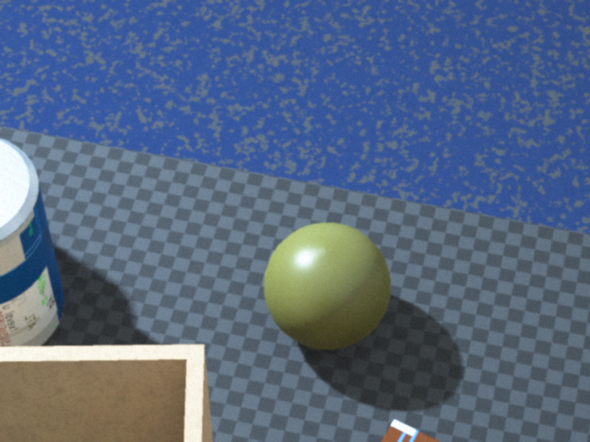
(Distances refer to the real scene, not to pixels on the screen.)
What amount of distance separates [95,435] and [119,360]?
6.4cm

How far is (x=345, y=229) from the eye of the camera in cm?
77.8

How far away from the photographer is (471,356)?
2.635 ft

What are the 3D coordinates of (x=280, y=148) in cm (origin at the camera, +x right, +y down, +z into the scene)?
(-1.8, -9.1, 190.1)

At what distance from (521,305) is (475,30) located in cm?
124.4

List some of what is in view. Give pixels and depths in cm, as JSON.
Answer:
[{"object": "ball", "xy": [327, 285], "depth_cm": 75.7}]

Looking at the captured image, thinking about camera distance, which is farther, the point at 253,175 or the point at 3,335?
the point at 253,175

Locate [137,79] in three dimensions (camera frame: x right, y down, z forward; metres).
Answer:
(-0.206, -0.185, 1.971)

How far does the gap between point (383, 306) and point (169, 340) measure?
0.12 metres

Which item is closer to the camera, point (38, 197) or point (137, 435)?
point (137, 435)

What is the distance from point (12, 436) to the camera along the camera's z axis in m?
0.65

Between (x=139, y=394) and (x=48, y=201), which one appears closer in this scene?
(x=139, y=394)

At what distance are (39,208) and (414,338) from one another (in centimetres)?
21.4

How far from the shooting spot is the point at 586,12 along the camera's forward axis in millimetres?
2044

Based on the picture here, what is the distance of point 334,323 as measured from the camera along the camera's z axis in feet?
2.50

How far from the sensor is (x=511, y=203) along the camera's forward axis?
184.9 cm

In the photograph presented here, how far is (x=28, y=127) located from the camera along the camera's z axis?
1.92 m

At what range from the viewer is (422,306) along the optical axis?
2.699 feet
